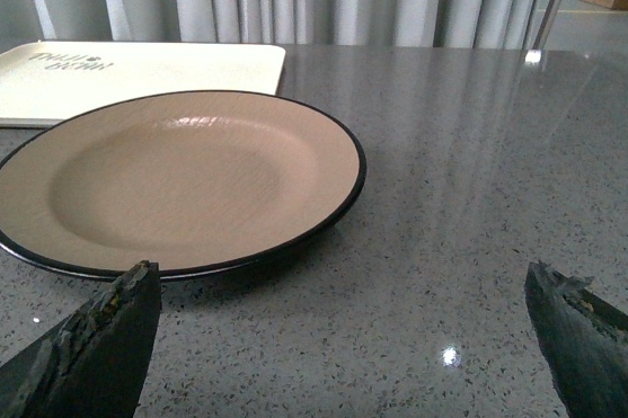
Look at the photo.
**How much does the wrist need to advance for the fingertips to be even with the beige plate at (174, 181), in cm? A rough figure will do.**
19 cm.

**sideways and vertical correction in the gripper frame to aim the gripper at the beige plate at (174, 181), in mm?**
94 mm to the left, then 92 mm down.

